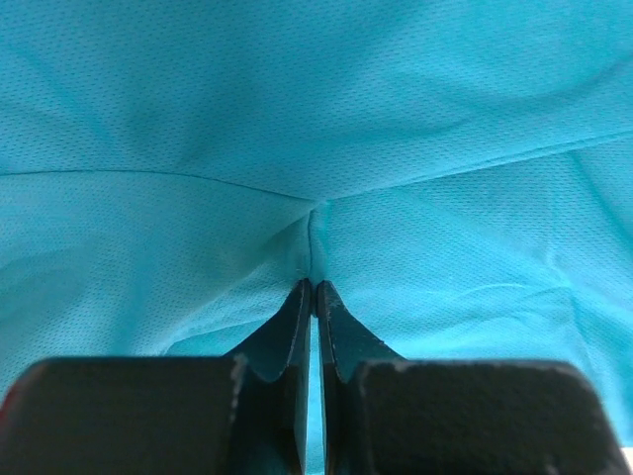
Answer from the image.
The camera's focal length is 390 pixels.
> Next: the spot at pixel <563, 259> or the spot at pixel <202, 66>, which is closer to the camera? Tell me briefly.
The spot at pixel <202, 66> is nearer.
> Need depth of the spot at pixel <584, 348> from the camera. Round it. Tell me briefly.
The spot at pixel <584, 348> sits about 18 centimeters away.
> Could you work out the distance between the spot at pixel <176, 329> and the spot at pixel <461, 79>? Round it. Tell me briefly.
13 centimeters or so.
> depth of the spot at pixel <176, 329>
Round it. Tell me briefly.
Close to 15 centimeters.
> Taking depth into account, what's the distance between the spot at pixel <301, 279> and the spot at pixel <526, 194>? Round it. Tell me briefly.
approx 9 centimeters
> Does the spot at pixel <526, 194> lie beyond 8 centimeters of the camera?
yep
> Which one is closer up, the spot at pixel <461, 79> or the spot at pixel <301, 279>? Tell me briefly.
The spot at pixel <461, 79> is closer.
